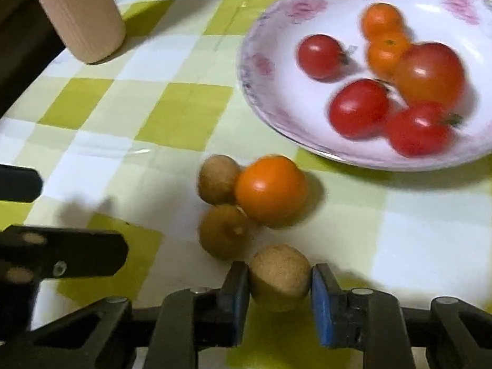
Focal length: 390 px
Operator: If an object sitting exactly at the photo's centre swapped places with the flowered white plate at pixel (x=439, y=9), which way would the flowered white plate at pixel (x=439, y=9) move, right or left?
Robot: Left.
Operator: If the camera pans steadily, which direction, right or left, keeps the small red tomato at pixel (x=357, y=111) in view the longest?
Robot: Right.
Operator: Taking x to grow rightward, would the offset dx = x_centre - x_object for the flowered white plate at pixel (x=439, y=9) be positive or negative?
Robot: Negative.
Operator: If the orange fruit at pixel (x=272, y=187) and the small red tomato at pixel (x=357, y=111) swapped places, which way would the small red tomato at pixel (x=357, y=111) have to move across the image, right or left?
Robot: Left.
